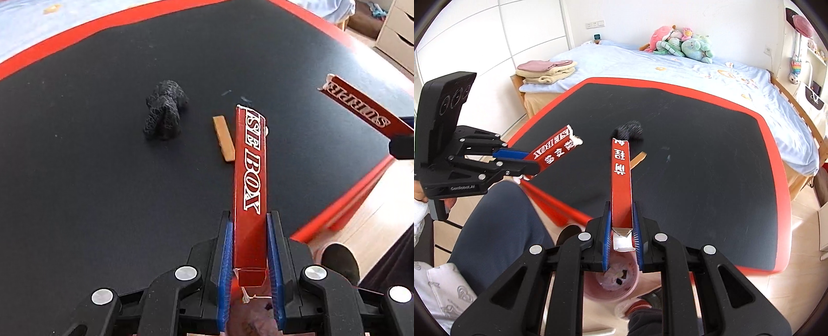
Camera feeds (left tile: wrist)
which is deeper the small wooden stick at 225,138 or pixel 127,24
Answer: Pixel 127,24 sits farther back.
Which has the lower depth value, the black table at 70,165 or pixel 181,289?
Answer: Pixel 181,289 is closer to the camera.
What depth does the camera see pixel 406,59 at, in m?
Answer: I'd say 1.167 metres.
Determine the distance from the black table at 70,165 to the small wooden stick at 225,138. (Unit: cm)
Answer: 16.8 centimetres
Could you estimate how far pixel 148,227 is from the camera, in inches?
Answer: The depth is 9.0 inches.
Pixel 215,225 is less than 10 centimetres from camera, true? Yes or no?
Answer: no
